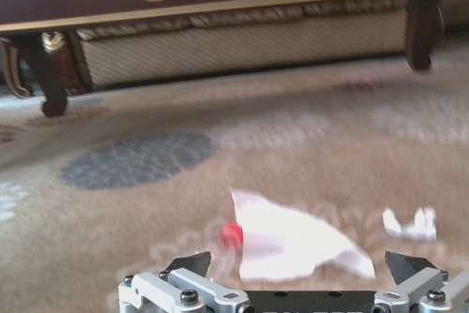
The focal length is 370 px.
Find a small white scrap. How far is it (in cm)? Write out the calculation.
Pixel: (422, 228)
Edges: (383, 224), (434, 223)
Apparent size = sqrt((434 - 383)**2 + (224 - 223)**2) = 51 px
Physical size ~ 6.5 cm
Depth = focal length * physical size / apparent size = 370 * 6.5 / 51 = 47.2 cm
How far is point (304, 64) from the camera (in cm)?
198.4
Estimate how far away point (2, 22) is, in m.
0.71
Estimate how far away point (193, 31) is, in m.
1.80
